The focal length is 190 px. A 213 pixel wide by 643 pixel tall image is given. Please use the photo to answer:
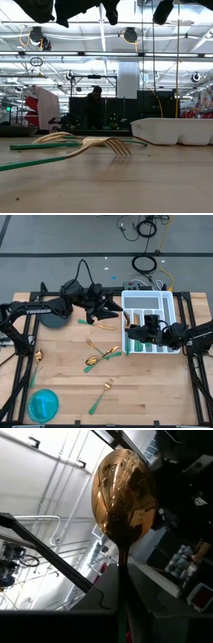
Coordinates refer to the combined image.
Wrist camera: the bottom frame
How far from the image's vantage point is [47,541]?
354.7 cm

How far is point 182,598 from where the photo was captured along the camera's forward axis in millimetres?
2496

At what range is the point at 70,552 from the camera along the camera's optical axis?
4303mm

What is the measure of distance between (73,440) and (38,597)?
10.215 feet

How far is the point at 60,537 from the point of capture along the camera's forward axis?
12.144 ft

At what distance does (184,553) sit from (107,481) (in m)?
3.017

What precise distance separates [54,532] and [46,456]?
143.5cm

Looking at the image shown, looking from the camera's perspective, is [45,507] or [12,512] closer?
[12,512]

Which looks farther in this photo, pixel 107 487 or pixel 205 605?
pixel 205 605

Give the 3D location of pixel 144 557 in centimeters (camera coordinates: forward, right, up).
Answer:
(490.0, 95.4, -53.7)

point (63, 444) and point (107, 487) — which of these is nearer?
point (107, 487)

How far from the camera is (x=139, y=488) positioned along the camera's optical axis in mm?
99

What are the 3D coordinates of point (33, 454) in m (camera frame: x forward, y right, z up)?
(2.383, -0.921, 1.031)

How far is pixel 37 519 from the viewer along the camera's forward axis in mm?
3020

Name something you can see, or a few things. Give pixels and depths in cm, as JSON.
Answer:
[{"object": "spoon", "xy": [123, 495], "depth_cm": 9.6}]

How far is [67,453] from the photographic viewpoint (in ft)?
9.239

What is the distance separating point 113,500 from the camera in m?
0.097

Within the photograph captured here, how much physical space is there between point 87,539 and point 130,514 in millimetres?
4615
